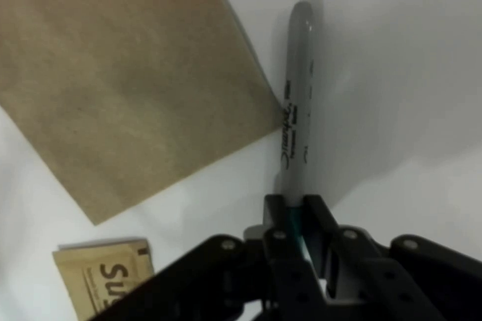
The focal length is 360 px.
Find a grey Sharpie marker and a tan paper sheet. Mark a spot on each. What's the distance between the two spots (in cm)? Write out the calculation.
Grey Sharpie marker: at (299, 66), depth ~ 15.3 cm
Tan paper sheet: at (123, 79), depth ~ 15.7 cm
Offset in the image plane ~ 7.5 cm
Depth offset = 15.7 - 15.3 = 0.4 cm
Distance = sqrt(offset in the image plane**2 + depth offset**2) = sqrt(7.5**2 + 0.4**2) = 7.5 cm
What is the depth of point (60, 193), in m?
0.176
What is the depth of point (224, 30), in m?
0.152
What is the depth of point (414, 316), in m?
0.080
